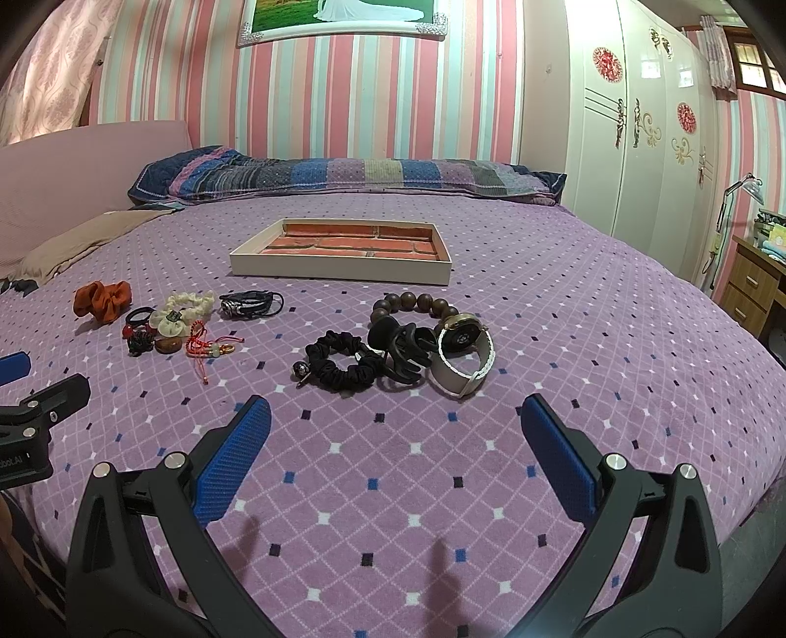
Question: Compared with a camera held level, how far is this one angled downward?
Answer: 37°

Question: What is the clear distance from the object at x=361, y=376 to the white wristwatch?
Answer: 3.9 cm

